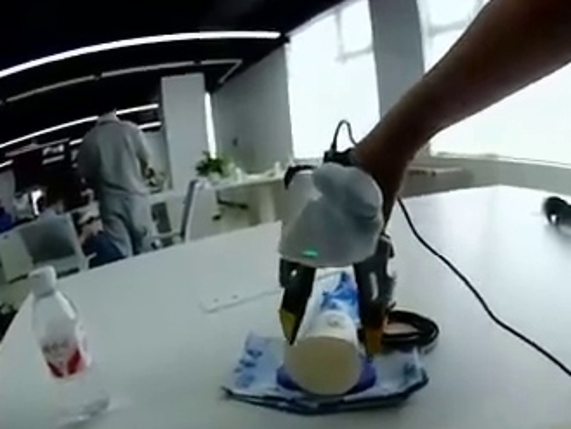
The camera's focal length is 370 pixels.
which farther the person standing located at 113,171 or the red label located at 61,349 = the person standing
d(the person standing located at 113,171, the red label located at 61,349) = 2.53 m
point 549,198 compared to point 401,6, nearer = point 549,198
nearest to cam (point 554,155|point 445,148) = point 554,155
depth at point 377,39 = 3.26 m
